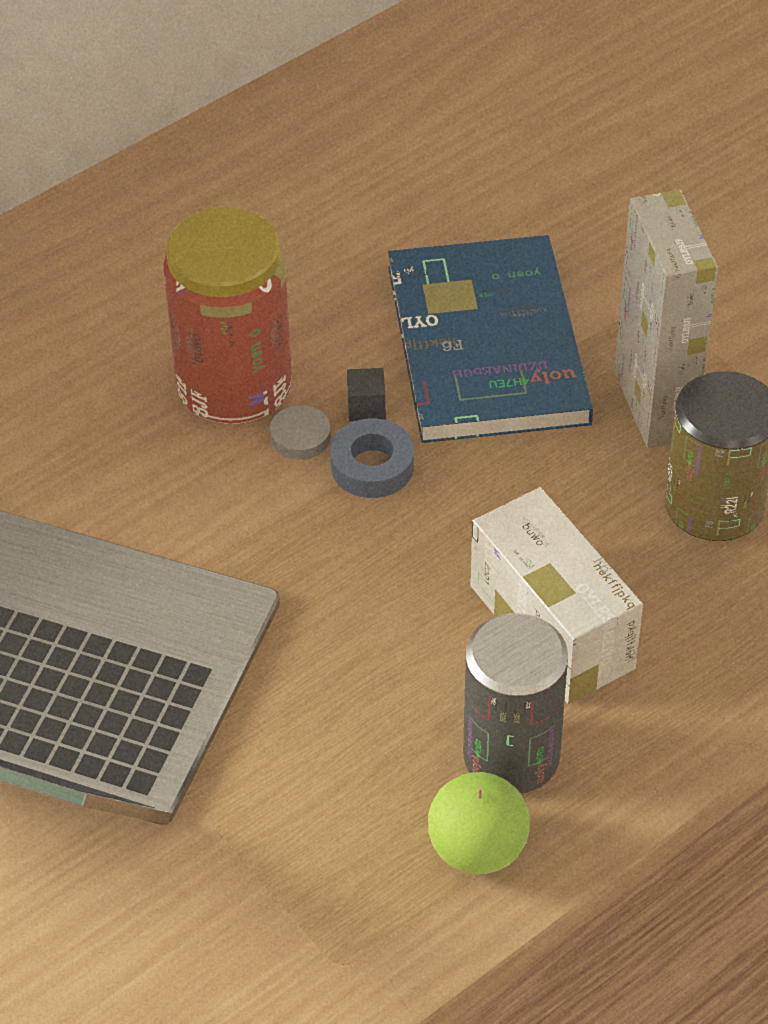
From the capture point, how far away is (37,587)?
176.6cm

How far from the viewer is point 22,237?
6.615 ft

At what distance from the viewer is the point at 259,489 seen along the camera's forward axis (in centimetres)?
183.9

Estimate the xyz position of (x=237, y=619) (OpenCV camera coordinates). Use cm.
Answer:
(-10.4, 7.6, 174.6)

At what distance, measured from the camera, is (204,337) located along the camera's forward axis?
1.806m

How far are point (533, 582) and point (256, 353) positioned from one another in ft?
0.959

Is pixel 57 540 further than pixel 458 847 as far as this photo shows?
Yes

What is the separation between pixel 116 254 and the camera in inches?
78.83

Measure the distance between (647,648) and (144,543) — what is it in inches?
14.76

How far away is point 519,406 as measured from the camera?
186.5 cm

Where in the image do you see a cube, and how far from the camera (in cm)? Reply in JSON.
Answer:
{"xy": [366, 394], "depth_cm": 186.2}

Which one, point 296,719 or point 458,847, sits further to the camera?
point 296,719

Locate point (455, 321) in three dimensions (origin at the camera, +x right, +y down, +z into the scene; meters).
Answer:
(0.056, -0.149, 1.923)

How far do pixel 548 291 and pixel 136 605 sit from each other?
43.2 centimetres

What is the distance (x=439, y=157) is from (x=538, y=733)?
64.4 cm

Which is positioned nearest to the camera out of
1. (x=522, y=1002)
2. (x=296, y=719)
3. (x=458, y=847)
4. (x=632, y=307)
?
(x=458, y=847)

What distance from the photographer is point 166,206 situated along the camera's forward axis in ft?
6.687

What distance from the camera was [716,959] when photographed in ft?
7.865

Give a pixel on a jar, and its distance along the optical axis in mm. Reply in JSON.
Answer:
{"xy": [228, 315], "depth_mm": 1785}
